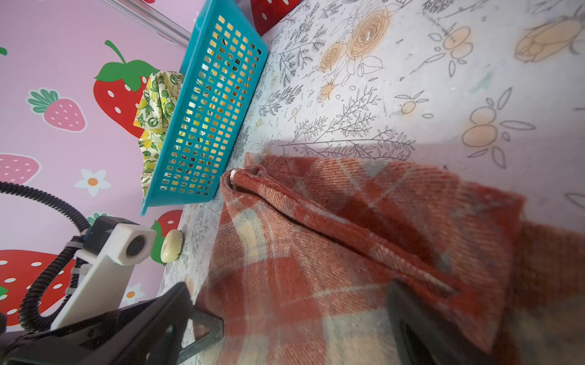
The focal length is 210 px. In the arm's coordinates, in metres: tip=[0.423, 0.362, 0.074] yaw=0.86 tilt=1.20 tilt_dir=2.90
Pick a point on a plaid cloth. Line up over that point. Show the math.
Plaid cloth: at (330, 227)
Spot straight below the gripper: (331, 295)
Offset right in the picture ≈ 0.009 m
Offset up in the picture ≈ 0.032 m
Picture right, in the arm's axes = (cos(yaw), sin(yaw)) = (cos(0.86), sin(0.86)) = (0.652, 0.758)
Picture up, in the arm's axes = (-sin(yaw), cos(yaw)) = (-0.758, 0.652)
Move = offset right × picture right + offset up × picture up = 0.009 × (0.652, 0.758) + 0.032 × (-0.758, 0.652) = (-0.018, 0.028) m
New position = tip + move = (0.423, 0.362) + (-0.018, 0.028) = (0.405, 0.390) m
Distance to move = √((-0.018)² + 0.028²) = 0.033 m
Lined up before the move (within 0.02 m)? 0.033 ≥ 0.02, so no
